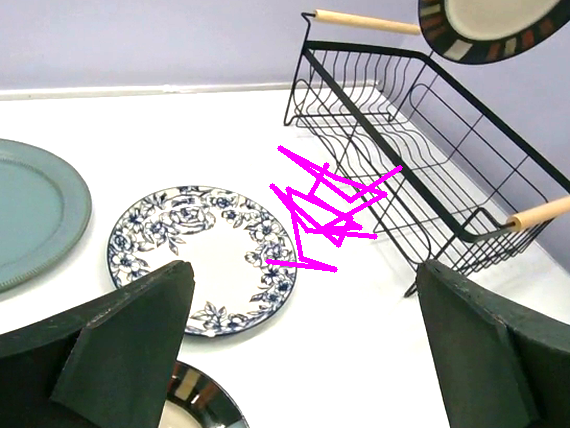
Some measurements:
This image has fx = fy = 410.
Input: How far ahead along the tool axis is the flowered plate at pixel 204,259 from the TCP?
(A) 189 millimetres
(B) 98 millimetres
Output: (A)
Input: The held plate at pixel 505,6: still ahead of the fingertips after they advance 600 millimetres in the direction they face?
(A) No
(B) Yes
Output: (A)
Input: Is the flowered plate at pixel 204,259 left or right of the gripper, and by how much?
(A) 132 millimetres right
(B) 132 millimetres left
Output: (B)
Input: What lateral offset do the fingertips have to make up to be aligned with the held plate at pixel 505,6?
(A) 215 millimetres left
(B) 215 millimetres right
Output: (B)
